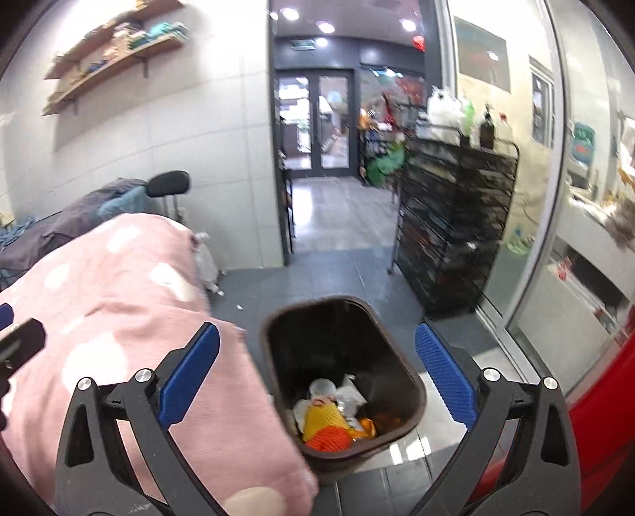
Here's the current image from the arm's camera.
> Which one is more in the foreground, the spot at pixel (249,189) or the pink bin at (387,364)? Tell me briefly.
I'd need a view that shows the pink bin, and this one doesn't.
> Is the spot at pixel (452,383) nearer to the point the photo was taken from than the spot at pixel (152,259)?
yep
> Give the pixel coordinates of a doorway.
(318,131)
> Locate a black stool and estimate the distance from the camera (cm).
(169,185), 106.5 centimetres
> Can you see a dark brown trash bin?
yep
